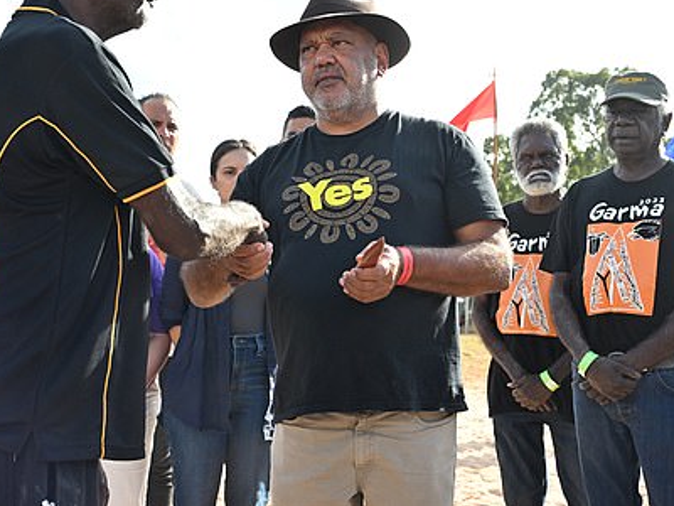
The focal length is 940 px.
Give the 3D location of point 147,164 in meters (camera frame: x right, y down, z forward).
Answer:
(-0.46, -0.21, 2.25)

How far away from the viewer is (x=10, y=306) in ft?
7.32

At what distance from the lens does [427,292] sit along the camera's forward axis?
331 centimetres

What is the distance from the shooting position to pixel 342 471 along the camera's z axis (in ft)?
11.0

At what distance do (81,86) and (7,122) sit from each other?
199mm

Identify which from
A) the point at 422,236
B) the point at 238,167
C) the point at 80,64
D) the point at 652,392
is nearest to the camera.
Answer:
the point at 80,64

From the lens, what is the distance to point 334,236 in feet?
11.1

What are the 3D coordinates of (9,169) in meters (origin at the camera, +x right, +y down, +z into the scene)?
(-0.78, -0.20, 2.23)

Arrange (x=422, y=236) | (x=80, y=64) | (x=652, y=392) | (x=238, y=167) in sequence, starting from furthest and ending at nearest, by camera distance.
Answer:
1. (x=238, y=167)
2. (x=652, y=392)
3. (x=422, y=236)
4. (x=80, y=64)

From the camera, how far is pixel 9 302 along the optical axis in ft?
7.32

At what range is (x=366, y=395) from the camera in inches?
128

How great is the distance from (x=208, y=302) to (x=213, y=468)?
68.9 inches

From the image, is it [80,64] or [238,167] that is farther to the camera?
[238,167]

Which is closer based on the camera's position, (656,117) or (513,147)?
(656,117)

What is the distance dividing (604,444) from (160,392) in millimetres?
2358

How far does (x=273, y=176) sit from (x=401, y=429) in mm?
1072

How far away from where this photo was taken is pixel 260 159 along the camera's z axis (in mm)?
3728

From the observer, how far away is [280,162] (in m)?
3.65

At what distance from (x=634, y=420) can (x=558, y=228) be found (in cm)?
108

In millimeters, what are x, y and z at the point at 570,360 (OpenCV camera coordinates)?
(1232, 564, 5006)

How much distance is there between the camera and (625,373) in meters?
4.20

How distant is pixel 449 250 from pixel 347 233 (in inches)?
15.5
